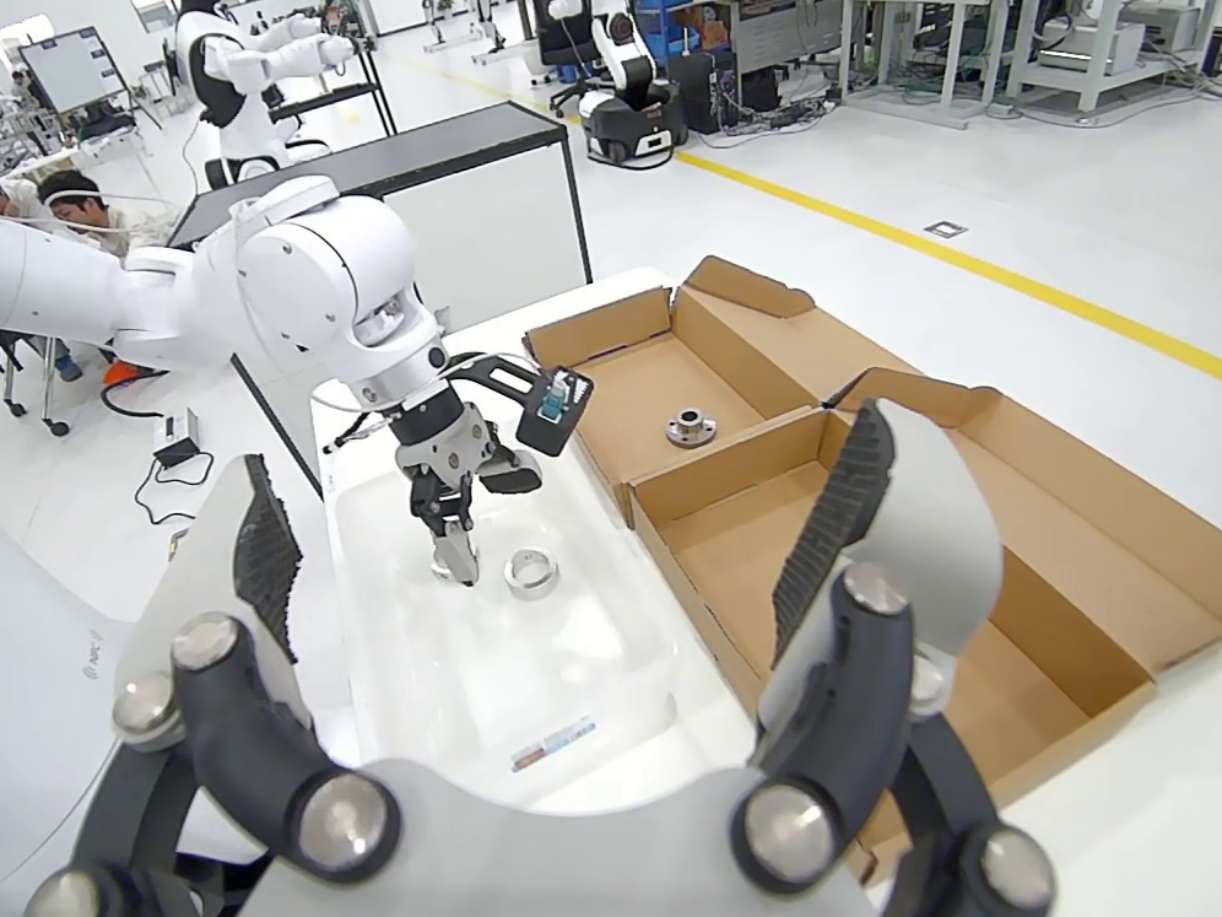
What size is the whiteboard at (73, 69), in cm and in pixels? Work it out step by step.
True size: about 51.3 cm
Edge pixels: (39, 82), (109, 56)
Apparent size = sqrt((109 - 39)^2 + (82 - 56)^2) = 75 px
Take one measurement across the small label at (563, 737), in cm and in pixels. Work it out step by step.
True size: about 6.8 cm
Edge pixels: (511, 765), (594, 722)
Apparent size = sqrt((594 - 511)^2 + (765 - 722)^2) = 93 px
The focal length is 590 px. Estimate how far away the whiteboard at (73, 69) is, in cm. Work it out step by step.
Distance = focal length * true size / apparent size = 590 * 51.3 / 75 = 403.6 cm
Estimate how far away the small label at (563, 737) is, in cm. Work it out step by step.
Distance = focal length * true size / apparent size = 590 * 6.8 / 93 = 43.1 cm
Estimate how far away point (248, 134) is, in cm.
187.8
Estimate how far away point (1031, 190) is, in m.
2.534
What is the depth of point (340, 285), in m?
0.359
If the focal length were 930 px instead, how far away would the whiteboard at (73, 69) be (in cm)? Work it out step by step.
Distance = focal length * true size / apparent size = 930 * 51.3 / 75 = 636.1 cm
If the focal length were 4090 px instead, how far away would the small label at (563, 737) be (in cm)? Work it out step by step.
Distance = focal length * true size / apparent size = 4090 * 6.8 / 93 = 299.1 cm
